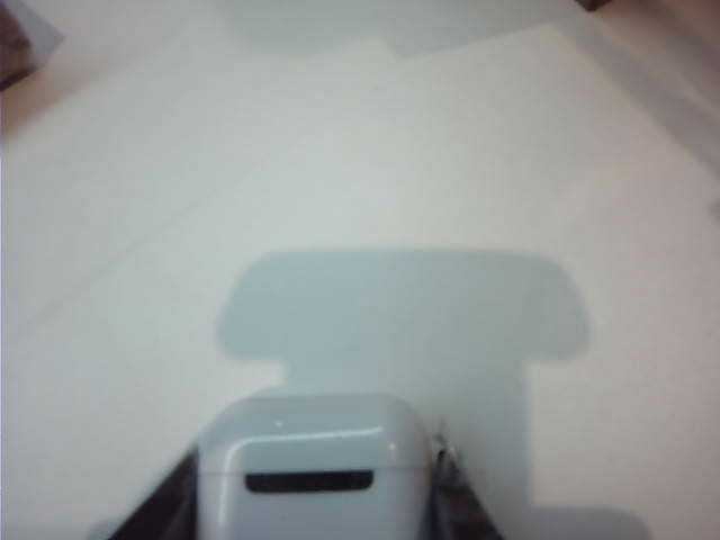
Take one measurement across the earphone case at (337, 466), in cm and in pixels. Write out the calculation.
Real size ≈ 3.9 cm
Opposite edges: (199, 466), (430, 466)
Apparent size = 430 − 199 = 231 px
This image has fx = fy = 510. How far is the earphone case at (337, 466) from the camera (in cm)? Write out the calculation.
Distance = focal length × real size / apparent size = 510 × 3.9 / 231 = 8.6 cm
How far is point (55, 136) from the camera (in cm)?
13.6
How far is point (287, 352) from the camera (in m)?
0.117
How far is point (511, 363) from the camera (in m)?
0.115
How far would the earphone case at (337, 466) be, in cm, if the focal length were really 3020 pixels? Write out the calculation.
Distance = focal length × real size / apparent size = 3020 × 3.9 / 231 = 51.0 cm
